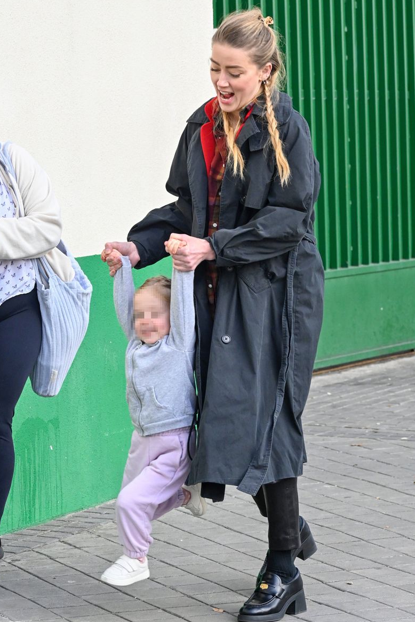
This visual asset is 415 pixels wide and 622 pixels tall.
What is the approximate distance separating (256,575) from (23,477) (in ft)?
5.50

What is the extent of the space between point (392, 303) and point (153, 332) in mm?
10478

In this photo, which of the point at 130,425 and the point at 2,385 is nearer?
the point at 2,385

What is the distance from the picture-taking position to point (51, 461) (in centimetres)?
979

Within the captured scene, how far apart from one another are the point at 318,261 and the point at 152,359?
698 mm

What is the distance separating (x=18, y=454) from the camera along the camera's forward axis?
948cm

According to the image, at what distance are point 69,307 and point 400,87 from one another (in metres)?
10.3

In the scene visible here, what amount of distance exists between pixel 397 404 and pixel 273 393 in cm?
729

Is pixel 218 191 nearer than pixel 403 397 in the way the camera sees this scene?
Yes

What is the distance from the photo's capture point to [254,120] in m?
7.04

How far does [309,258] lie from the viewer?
23.9ft

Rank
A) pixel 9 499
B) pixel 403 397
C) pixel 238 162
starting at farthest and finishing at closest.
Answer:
pixel 403 397, pixel 9 499, pixel 238 162

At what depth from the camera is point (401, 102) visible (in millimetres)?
17892

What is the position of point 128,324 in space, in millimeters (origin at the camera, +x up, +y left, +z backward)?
(-49, 289, -7555)

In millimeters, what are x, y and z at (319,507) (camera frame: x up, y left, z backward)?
(-955, -542, -10053)

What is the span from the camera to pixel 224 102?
277 inches

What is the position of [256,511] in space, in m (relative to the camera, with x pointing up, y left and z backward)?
(-0.97, -0.24, -10.01)

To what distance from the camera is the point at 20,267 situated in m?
7.75

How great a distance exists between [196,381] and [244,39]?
1.25 meters

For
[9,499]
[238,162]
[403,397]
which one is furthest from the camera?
[403,397]

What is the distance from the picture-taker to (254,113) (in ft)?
23.1

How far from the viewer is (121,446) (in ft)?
34.7
